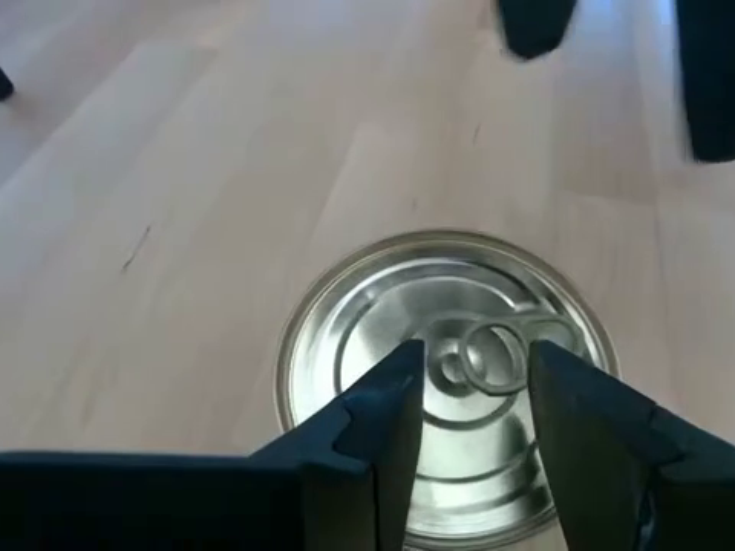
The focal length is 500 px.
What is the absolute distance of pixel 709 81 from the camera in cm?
10.7

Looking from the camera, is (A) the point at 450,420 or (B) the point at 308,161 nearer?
(A) the point at 450,420

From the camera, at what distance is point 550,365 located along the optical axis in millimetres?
88

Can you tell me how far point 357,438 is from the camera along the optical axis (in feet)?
0.21

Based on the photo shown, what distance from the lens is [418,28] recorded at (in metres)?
0.30

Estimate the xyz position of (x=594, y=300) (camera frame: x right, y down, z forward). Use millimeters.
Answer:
(86, 10, 180)

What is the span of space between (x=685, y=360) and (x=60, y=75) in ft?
1.08

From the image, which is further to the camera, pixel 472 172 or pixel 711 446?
pixel 472 172

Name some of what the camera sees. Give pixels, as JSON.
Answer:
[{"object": "pull-tab lid", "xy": [444, 375]}]

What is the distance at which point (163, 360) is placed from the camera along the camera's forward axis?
0.18 m

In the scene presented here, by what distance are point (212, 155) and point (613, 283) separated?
0.19m

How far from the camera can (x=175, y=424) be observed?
0.16 metres

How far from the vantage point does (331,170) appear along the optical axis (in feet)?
0.75

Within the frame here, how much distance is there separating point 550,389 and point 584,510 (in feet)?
0.07

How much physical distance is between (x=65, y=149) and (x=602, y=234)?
24.8 cm

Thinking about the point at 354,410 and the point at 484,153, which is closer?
the point at 354,410

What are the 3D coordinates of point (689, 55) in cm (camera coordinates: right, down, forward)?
(8.0, -5.5, 11.4)

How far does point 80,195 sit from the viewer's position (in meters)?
0.23
